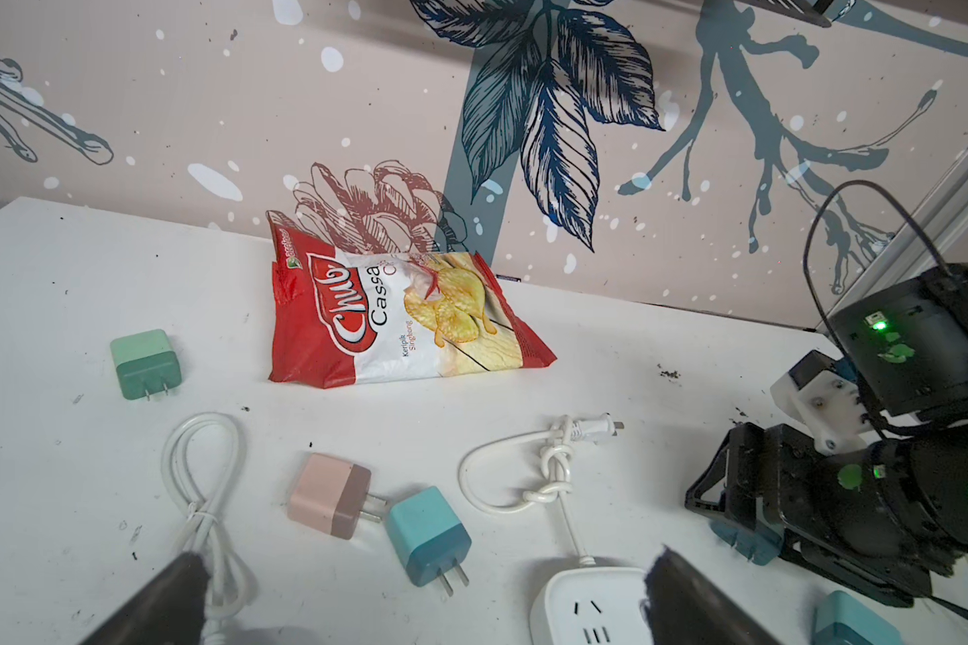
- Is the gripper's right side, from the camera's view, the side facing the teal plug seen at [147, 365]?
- no
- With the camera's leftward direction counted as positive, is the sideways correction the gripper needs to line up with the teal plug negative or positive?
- positive
